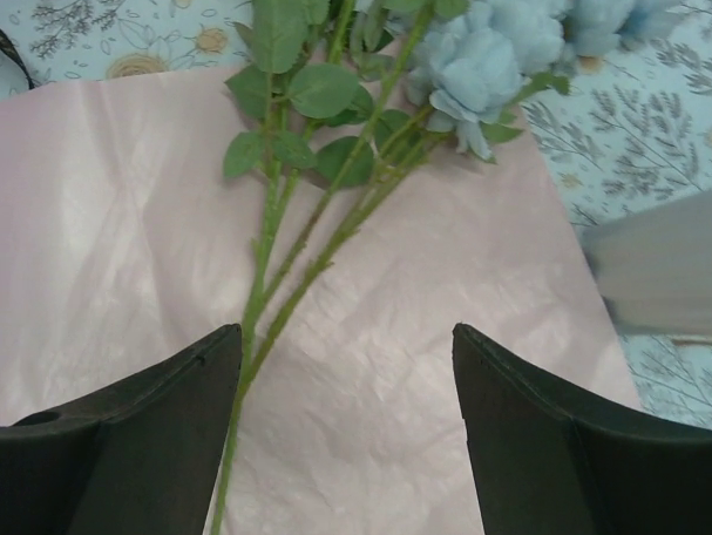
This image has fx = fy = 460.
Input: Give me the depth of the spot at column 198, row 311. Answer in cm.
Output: Approximately 28.2 cm.
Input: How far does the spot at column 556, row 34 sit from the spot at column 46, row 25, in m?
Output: ~0.319 m
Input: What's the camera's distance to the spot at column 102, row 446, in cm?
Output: Depth: 6.6 cm.
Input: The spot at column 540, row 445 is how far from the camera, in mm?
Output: That's 80 mm.
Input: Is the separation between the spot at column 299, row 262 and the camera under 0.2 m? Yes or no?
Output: No.
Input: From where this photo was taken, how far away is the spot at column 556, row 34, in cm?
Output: Roughly 27.9 cm.
